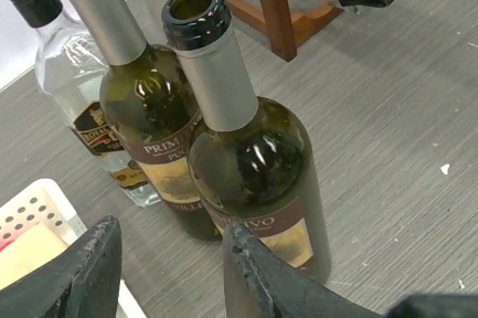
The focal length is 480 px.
How far forward until the jaws are level with the bottle at (x=68, y=61) in centimeters?
=> I'd say 20.9 cm.
Relative to the hand, does the bottle at (x=68, y=61) fall on the left or right?
=> It's left for the bottle at (x=68, y=61).
